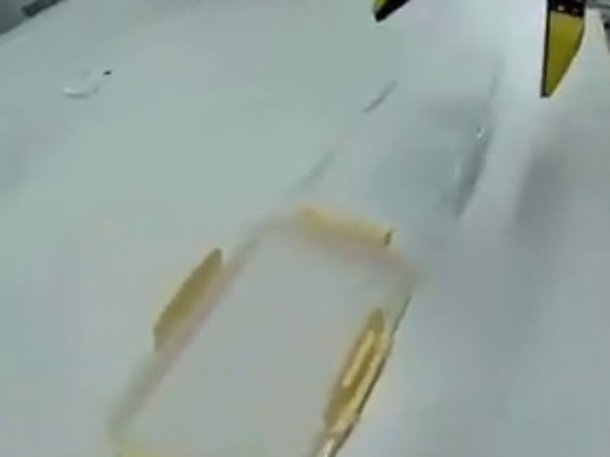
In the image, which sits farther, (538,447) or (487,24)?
(487,24)

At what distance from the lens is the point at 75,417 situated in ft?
0.664

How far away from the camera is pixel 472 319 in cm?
23.7

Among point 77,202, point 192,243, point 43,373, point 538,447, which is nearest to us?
point 538,447

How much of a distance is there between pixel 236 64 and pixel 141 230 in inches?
10.33

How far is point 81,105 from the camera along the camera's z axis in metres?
0.453

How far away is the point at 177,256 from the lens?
0.281 metres

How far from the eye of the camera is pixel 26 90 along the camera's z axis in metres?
0.521

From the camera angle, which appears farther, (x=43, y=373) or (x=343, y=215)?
(x=343, y=215)

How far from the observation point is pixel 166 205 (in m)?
0.317

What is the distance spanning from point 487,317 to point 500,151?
0.167 meters

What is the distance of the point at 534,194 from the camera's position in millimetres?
309

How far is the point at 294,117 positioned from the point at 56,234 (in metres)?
0.221

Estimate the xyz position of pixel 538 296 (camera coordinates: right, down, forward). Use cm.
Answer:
(14.3, 3.8, 24.5)

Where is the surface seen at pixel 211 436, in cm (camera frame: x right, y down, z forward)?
(-4.4, 10.0, 19.7)

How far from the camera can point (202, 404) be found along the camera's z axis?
0.209 m

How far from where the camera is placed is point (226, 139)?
14.64 inches

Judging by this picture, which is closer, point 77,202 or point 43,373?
point 43,373

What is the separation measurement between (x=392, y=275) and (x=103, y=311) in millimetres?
176

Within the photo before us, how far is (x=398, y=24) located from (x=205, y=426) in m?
0.542

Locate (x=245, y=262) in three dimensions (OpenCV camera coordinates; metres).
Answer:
(-0.036, 0.021, 0.274)

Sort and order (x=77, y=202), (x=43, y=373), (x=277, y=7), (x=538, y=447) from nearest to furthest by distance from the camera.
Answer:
(x=538, y=447)
(x=43, y=373)
(x=77, y=202)
(x=277, y=7)

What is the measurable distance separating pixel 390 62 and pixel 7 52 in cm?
72.4
